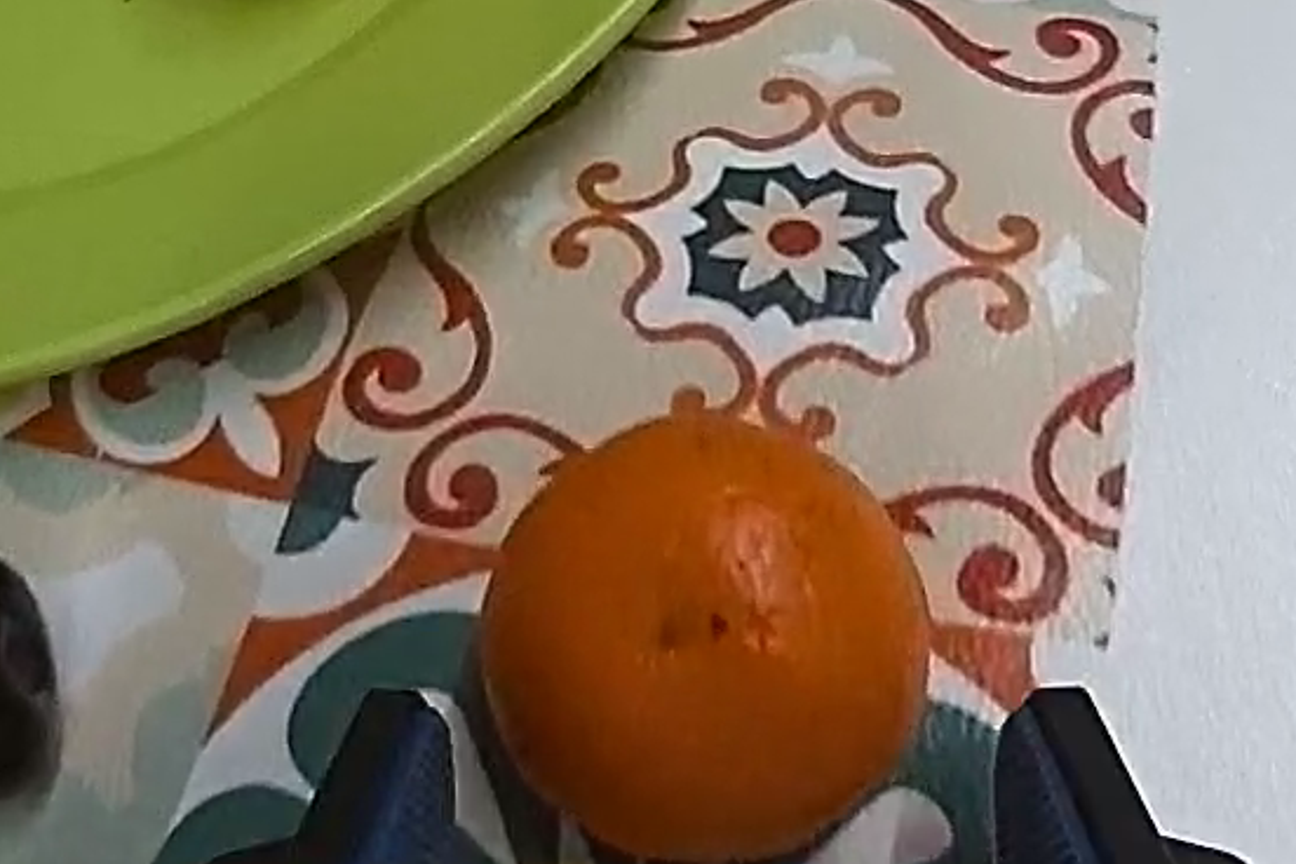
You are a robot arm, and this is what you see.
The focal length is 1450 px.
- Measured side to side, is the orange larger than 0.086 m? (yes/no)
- No
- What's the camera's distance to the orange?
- 0.115 m
